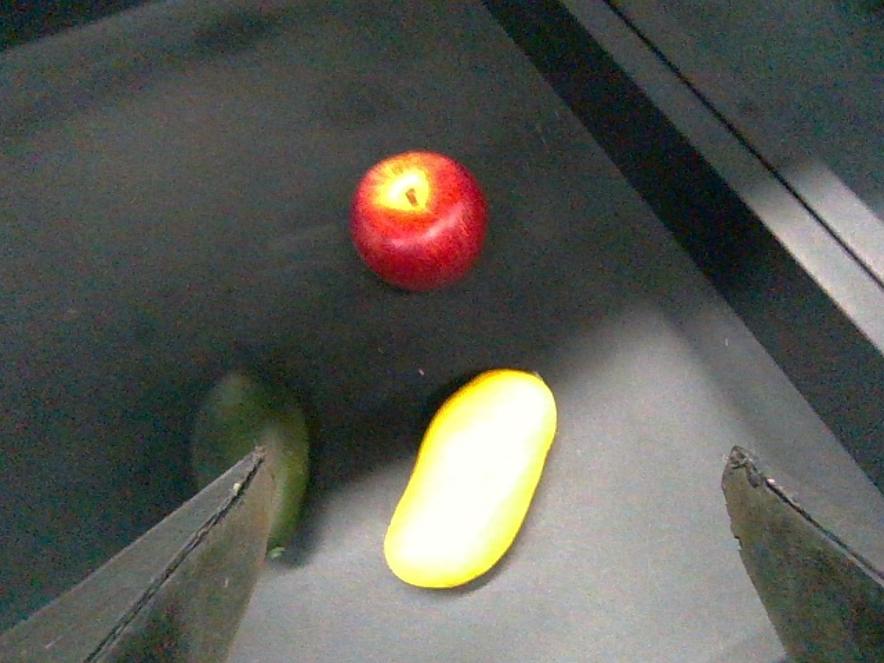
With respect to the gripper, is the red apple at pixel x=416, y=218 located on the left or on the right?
left
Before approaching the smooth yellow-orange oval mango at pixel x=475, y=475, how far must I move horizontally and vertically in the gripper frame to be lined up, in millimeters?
right 7; down 118
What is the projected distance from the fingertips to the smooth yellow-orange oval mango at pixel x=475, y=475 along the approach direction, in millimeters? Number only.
118
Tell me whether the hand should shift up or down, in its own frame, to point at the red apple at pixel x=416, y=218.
down
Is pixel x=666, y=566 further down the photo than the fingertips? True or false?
True.
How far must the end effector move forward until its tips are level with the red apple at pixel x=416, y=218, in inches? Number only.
8.7
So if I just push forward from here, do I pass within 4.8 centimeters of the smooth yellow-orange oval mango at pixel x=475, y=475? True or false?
False.
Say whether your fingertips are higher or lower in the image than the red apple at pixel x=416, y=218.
Lower.
